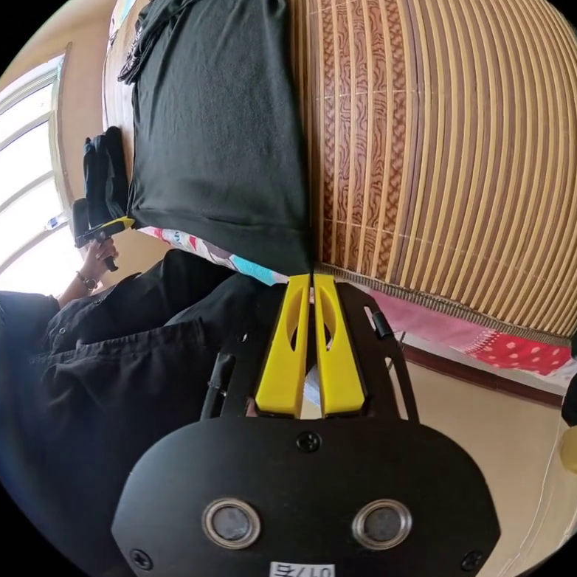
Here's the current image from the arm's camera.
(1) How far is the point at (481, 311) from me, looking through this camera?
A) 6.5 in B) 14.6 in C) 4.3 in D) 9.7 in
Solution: C) 4.3 in
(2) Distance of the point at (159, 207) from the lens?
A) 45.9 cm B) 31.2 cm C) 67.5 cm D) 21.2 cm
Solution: B) 31.2 cm
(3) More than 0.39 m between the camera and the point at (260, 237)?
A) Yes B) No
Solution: B) No
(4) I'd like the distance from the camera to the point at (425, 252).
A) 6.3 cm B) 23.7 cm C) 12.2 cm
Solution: C) 12.2 cm
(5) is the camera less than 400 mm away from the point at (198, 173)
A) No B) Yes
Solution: B) Yes
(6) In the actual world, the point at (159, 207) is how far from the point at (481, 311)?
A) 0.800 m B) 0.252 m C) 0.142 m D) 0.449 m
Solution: D) 0.449 m
